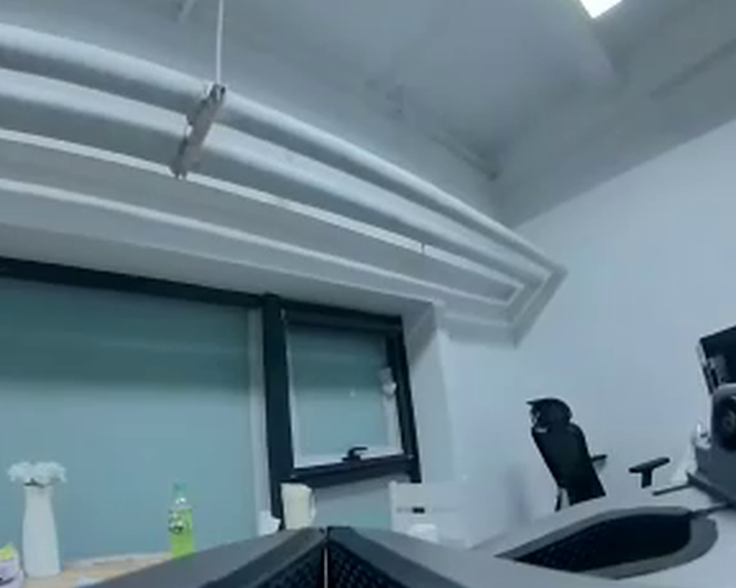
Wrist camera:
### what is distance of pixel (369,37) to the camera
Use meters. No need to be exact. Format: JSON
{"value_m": 2.2}

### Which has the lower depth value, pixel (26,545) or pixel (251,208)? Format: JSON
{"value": "pixel (26,545)"}

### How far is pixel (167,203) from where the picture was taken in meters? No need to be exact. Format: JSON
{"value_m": 1.4}

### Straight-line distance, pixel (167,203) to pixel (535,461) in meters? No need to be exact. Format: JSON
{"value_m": 2.7}

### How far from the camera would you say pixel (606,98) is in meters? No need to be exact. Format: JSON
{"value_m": 2.6}

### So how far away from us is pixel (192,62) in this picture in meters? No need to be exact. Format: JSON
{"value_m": 1.7}

